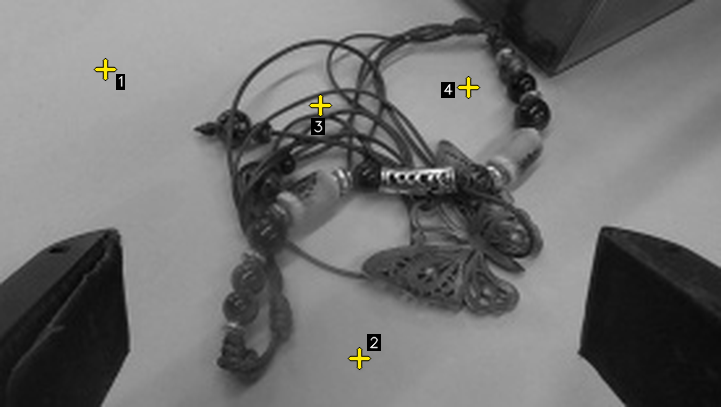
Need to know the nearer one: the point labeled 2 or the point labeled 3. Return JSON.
{"estimate": "point labeled 2"}

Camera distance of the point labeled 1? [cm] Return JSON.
{"estimate_cm": 16}

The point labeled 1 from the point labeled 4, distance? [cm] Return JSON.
{"estimate_cm": 11}

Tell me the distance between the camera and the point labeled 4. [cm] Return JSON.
{"estimate_cm": 18}

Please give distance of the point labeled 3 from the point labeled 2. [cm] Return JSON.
{"estimate_cm": 7}

